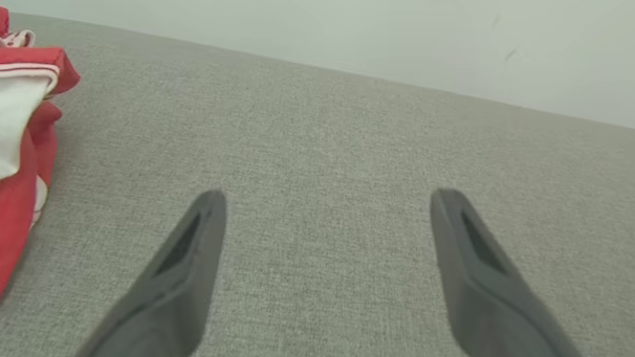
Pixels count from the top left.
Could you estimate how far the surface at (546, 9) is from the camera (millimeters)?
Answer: 619
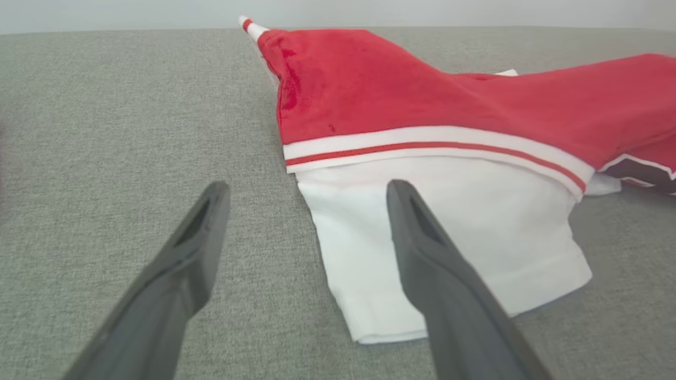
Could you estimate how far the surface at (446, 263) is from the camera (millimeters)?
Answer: 82
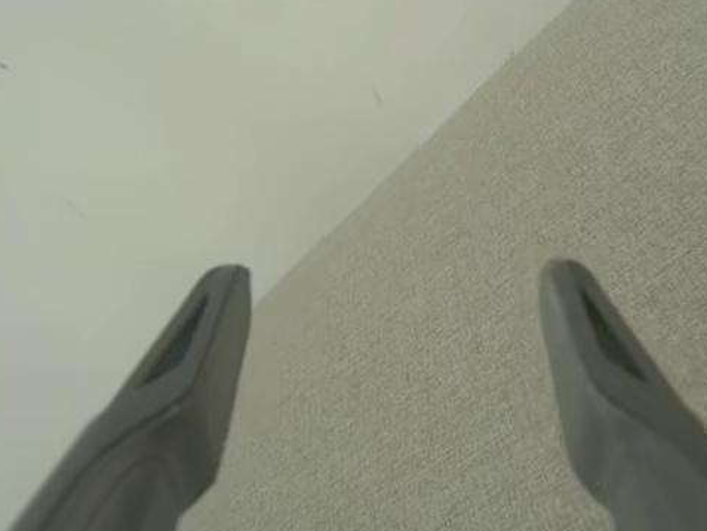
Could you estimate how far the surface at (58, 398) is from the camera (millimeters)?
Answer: 850
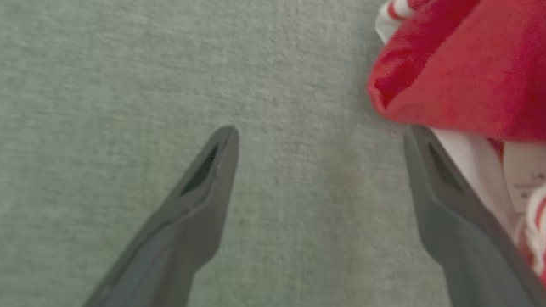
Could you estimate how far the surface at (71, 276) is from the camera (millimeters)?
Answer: 121
